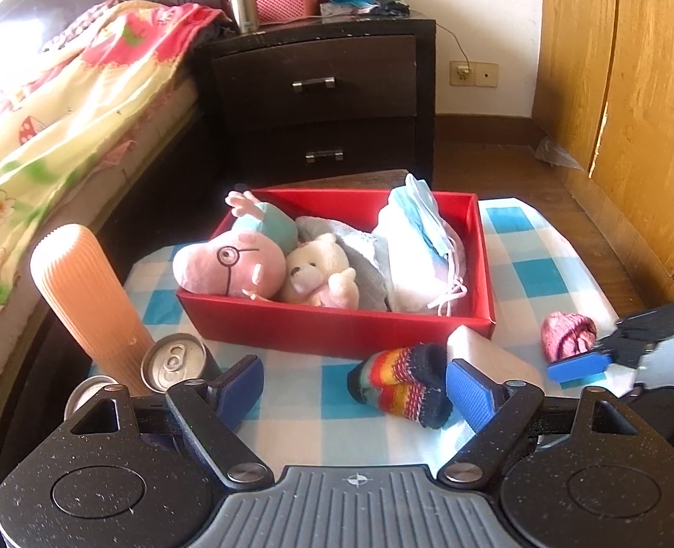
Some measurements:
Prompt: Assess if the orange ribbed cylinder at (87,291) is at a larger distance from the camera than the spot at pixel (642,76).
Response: Nope.

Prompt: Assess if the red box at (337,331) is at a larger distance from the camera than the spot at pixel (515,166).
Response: Nope.

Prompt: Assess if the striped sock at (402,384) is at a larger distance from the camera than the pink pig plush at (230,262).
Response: Nope.

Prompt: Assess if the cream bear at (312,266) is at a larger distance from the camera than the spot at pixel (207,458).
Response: Yep.

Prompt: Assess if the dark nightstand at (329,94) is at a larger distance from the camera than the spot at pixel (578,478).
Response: Yep.

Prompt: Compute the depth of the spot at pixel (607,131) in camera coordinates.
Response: 26.6 inches.

